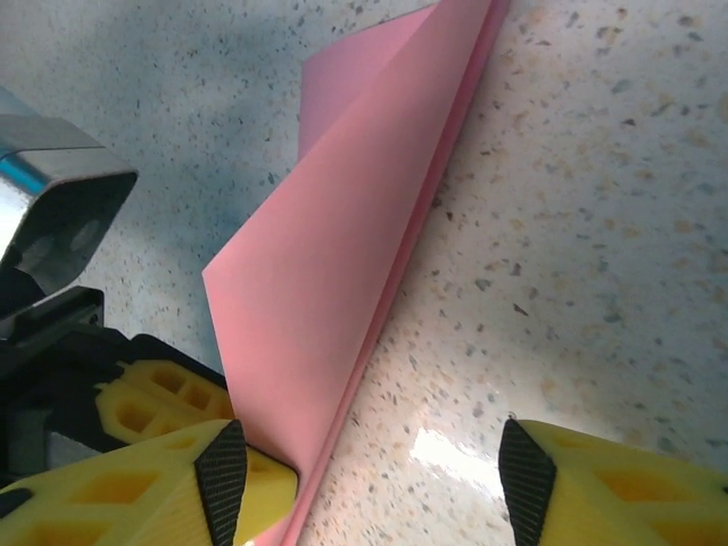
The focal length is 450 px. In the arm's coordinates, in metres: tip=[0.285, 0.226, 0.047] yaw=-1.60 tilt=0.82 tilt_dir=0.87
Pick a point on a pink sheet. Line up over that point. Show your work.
Pink sheet: pixel (302, 284)
Spot straight below the gripper: (463, 403)
Offset right in the image ≈ -0.028 m
Offset up in the image ≈ 0.033 m
Image right, in the arm's axes = (cos(yaw), sin(yaw)) = (cos(-1.60), sin(-1.60)) = (-0.029, -1.000)
Image up, in the arm's axes = (-sin(yaw), cos(yaw)) = (1.000, -0.029)
Move = offset right × image right + offset up × image up = -0.028 × (-0.029, -1.000) + 0.033 × (1.000, -0.029) = (0.034, 0.027) m
New position = tip + move = (0.285, 0.226) + (0.034, 0.027) = (0.319, 0.253) m
Length of the move = √(0.034² + 0.027²) = 0.043 m
Lined up before the move (within 0.02 m)? 0.043 ≥ 0.02, so no
